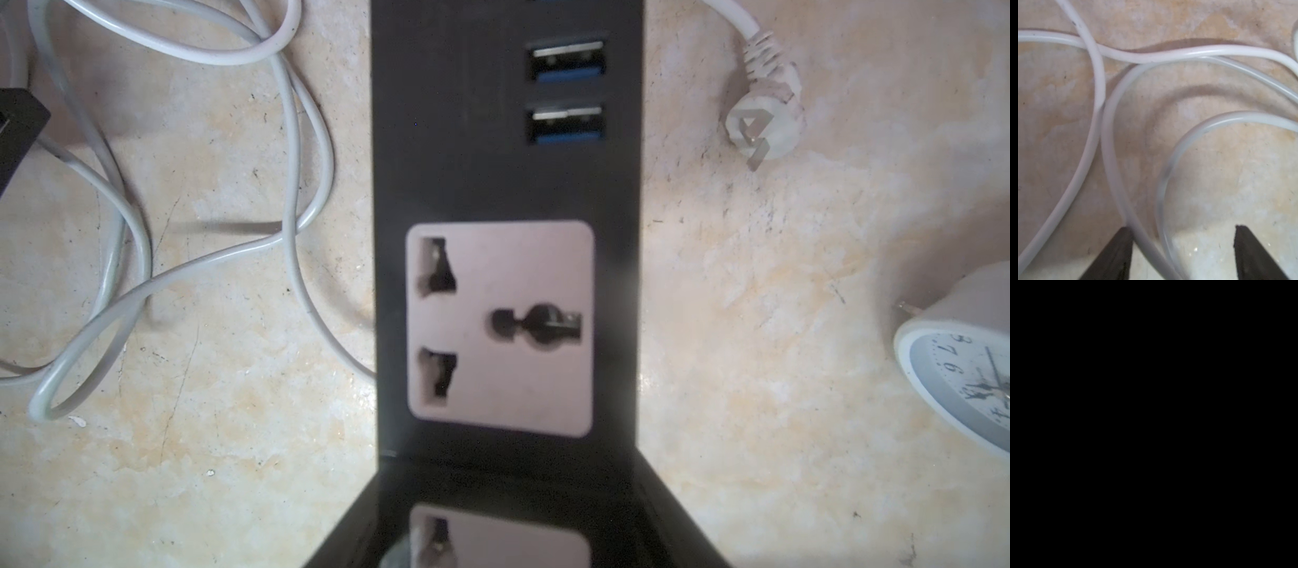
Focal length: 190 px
The picture puts the point at <1102, 182> at a depth of 13.8 cm.
The distance from the camera to the point at <1276, 203> is 14.9 cm.
The picture puts the point at <1254, 12> at a depth of 17.2 cm.
From the lens, the point at <1084, 238> is about 13.3 cm away.
